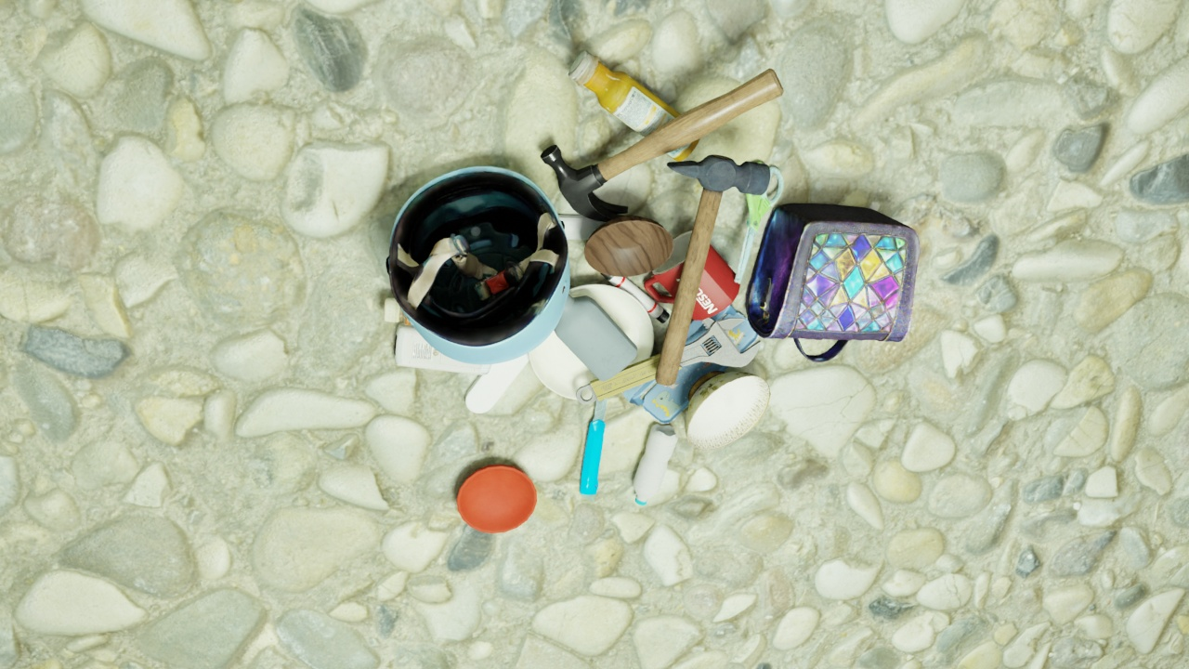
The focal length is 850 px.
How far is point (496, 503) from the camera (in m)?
1.294
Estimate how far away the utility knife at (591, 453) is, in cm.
132.0
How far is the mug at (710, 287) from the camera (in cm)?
120.0
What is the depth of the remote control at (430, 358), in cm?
120.0
